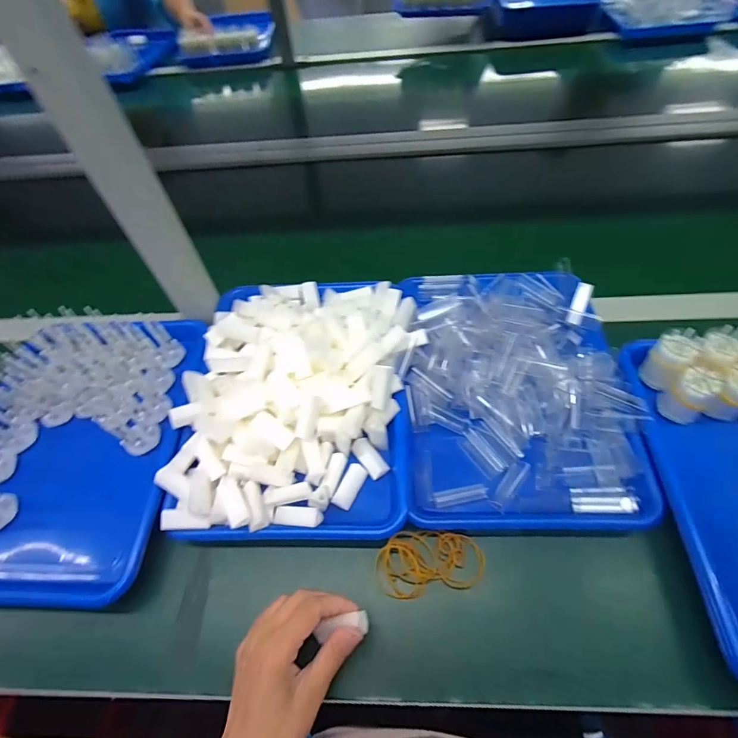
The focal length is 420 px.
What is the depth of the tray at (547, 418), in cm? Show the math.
Opposite edges: (408, 411), (644, 413)
Physical span ≈ 26.4 cm
Span in pixels = √((644 - 408)² + (413 - 411)²) = 236 px
Depth = focal length · physical span / span in pixels = 420 · 26.4 / 236 = 47.0 cm
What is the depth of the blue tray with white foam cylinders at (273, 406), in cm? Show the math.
Opposite edges: (162, 529), (413, 300)
Physical span ≈ 38.3 cm
Span in pixels = √((413 - 162)² + (529 - 300)²) = 340 px
Depth = focal length · physical span / span in pixels = 420 · 38.3 / 340 = 47.3 cm
